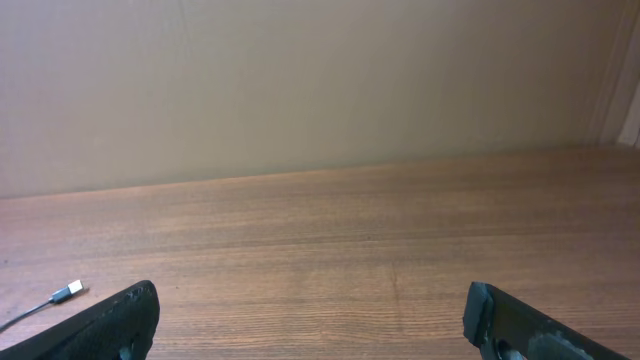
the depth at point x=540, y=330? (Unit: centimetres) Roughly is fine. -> Measured from the camera, point x=540, y=330 is 7 centimeters away.
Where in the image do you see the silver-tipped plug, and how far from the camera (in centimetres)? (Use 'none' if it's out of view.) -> x=69, y=293, 38 centimeters
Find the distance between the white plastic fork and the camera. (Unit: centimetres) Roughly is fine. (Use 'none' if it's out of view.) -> none
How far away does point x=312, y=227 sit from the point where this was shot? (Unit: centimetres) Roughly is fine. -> Point x=312, y=227 is at a depth of 46 centimeters.
